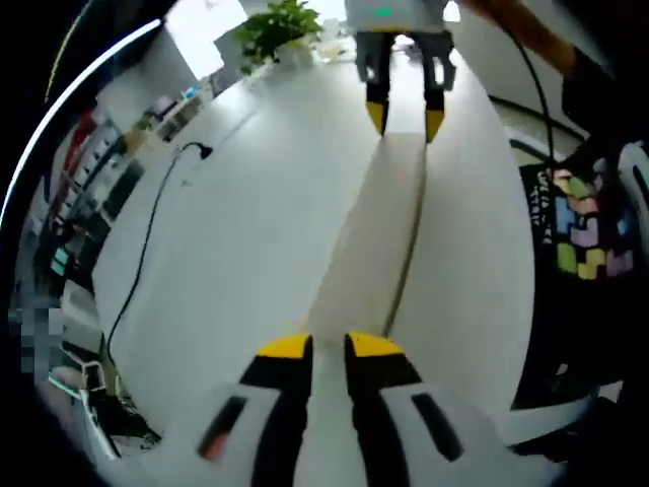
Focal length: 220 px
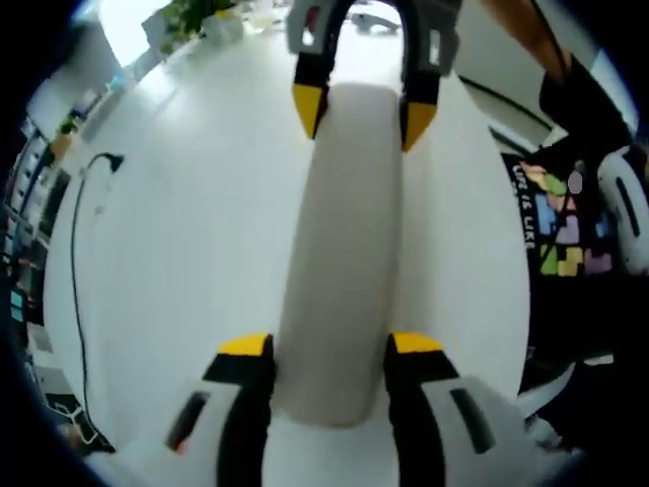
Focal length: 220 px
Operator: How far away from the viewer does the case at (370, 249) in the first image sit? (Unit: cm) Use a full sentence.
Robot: The case at (370, 249) in the first image sits about 16.0cm away.
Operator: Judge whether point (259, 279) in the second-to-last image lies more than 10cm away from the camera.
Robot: Yes
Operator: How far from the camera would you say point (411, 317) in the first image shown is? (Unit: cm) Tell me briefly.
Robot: It's about 15.4cm away.
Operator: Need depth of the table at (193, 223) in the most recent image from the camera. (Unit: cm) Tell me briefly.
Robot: That's 16.6cm.
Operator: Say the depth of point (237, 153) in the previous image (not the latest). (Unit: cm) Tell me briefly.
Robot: 36.4cm or so.
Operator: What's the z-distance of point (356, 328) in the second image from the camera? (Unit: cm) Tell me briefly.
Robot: Around 9.1cm.
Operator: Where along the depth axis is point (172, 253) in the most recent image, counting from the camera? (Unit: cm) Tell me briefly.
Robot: 15.7cm from the camera.
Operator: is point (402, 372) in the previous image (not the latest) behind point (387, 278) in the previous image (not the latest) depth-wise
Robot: No
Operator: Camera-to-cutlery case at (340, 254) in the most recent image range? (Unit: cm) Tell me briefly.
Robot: Roughly 10.0cm from the viewpoint.
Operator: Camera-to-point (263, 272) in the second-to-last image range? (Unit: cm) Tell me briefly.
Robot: That's 21.2cm.
